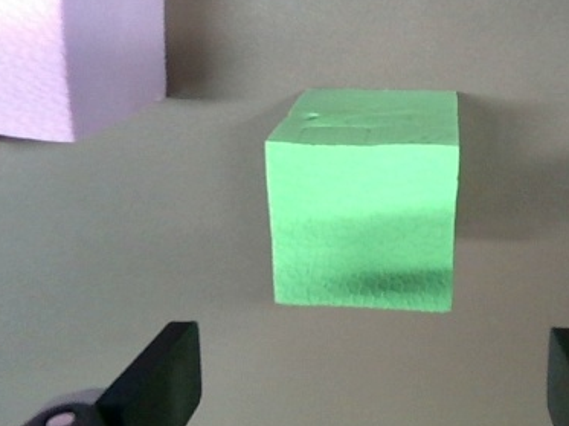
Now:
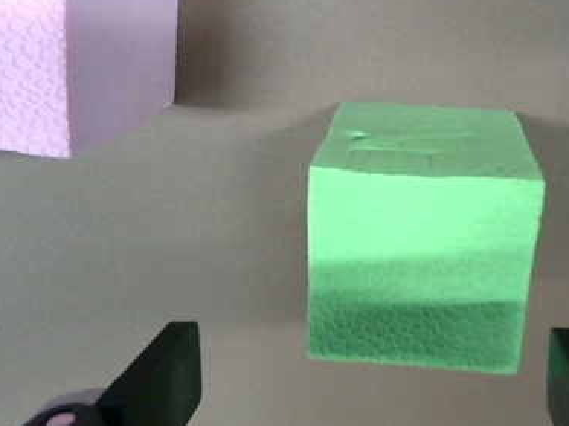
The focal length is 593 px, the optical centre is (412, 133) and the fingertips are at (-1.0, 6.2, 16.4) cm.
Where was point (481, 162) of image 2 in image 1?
[409, 133]
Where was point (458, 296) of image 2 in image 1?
[395, 247]
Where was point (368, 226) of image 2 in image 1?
[316, 189]
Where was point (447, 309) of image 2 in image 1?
[388, 257]
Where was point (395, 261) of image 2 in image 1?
[341, 219]
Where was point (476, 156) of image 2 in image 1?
[407, 128]
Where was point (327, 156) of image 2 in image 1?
[282, 133]
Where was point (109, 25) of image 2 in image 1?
[102, 33]
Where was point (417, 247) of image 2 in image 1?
[358, 206]
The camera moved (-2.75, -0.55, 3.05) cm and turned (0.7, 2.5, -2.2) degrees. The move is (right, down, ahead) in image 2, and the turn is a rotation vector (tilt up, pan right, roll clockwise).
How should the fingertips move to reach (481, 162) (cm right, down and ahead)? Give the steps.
In image 1: (409, 133)
Lens distortion: small
With the camera's turn undone = (409, 133) rotated by (-0.7, -2.5, 2.2) degrees = (383, 140)
Parallax in x = 383 − 481 = -98 px
Pixels from centre = 383 − 412 = -29 px
Depth = (focal length × move right − pixels from centre × move ahead) / parallax = (593 × (-2.75) − (-29) × 3.05) / (-98) = (-1630.75 − (-88.45)) / (-98) = -1542.3 / (-98) = 15.7 cm
Right of the camera = (x − centre x) × depth / focal length = (481 − 412) × 15.7 / 593 = 1.8 cm
Down from the camera = (y − centre y) × depth / focal length = (162 − 133) × 15.7 / 593 = 0.8 cm
From the fingertips = (right, down, depth) − fingertips = (1.8, 0.8, 15.7) − (-1.0, 6.2, 16.4) = (2.8, -5.4, -0.7) cm
Between the fingers? no
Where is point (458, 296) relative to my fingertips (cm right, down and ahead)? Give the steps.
In image 1: (395, 247)
Lens distortion: small
With the camera's turn undone = (395, 247) rotated by (-0.7, -2.5, 2.2) degrees = (364, 254)
Parallax in x = 364 − 458 = -94 px
Pixels from centre = 364 − 412 = -48 px
Depth = (focal length × move right − pixels from centre × move ahead) / parallax = (593 × (-2.75) − (-48) × 3.05) / (-94) = (-1630.75 − (-146.4)) / (-94) = -1484.35 / (-94) = 15.8 cm
Right of the camera = (x − centre x) × depth / focal length = (458 − 412) × 15.8 / 593 = 1.2 cm
Down from the camera = (y − centre y) × depth / focal length = (296 − 133) × 15.8 / 593 = 4.3 cm
From the fingertips = (right, down, depth) − fingertips = (1.2, 4.3, 15.8) − (-1.0, 6.2, 16.4) = (2.2, -1.9, -0.6) cm
Between the fingers? no
